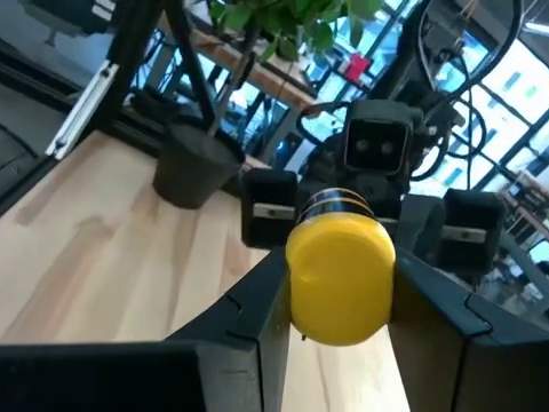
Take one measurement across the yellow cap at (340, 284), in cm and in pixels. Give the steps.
Real size: about 3.5 cm
Edges: (340, 212), (340, 345)
Apparent size = 345 - 212 = 133 px
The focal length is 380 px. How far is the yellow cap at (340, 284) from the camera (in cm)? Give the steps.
Distance = focal length * real size / apparent size = 380 * 3.5 / 133 = 10.0 cm
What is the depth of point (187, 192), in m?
0.520
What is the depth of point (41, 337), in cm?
30.0
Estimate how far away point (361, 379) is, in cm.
47.7
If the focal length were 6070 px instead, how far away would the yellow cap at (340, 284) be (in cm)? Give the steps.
Distance = focal length * real size / apparent size = 6070 * 3.5 / 133 = 159.7 cm
